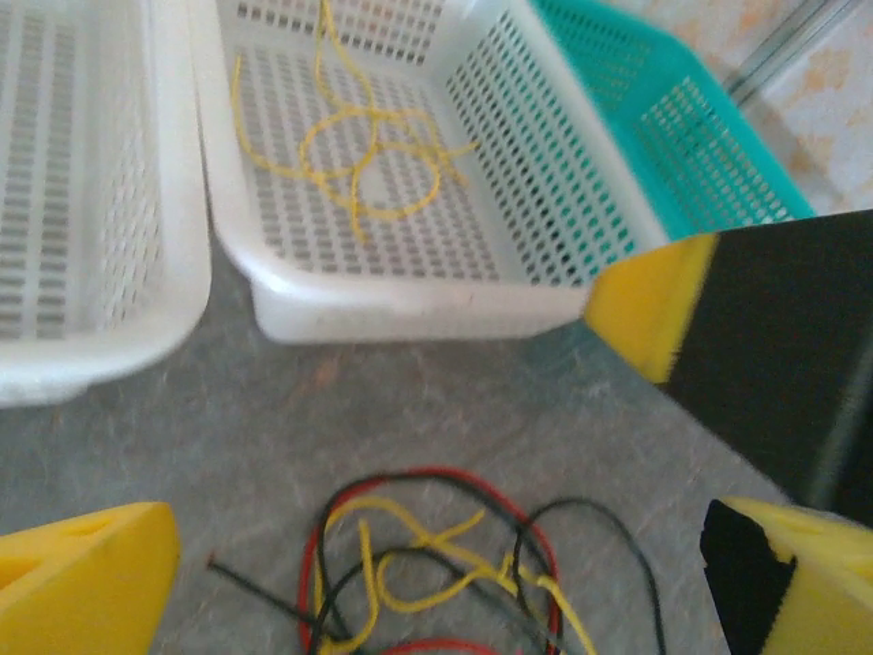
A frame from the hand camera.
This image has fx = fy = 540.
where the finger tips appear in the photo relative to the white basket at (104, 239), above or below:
Below.
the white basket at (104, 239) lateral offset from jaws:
16.2cm left.
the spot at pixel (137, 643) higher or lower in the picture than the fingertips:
Lower.
